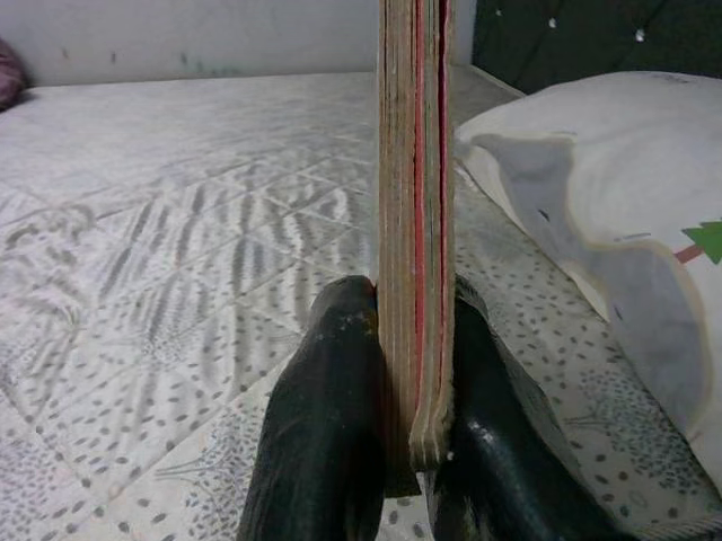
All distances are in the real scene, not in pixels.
> Measure how far the spot at [152, 303] and the spot at [561, 319] are from each other. A rough figure will do. Tell me briefly.
approx 408 mm
> Measure how far the spot at [575, 207] and the spot at [634, 420] are from each other. A rough figure will do. Tell me briefly.
approx 207 mm
> Measure how far the spot at [702, 443] and the spot at [473, 124] are from each other. A rough figure will do. Tell me briefly.
approx 514 mm
> Depth estimate for the spot at [473, 124], please. A rough figure will do. Tell me briefly.
That's 688 mm.
> farther from camera: the spot at [634, 420] than the spot at [327, 201]? (yes/no)
No
> Between the spot at [702, 443] and the spot at [575, 207], which is at greater depth? Tell me briefly.
The spot at [575, 207] is the farther one.
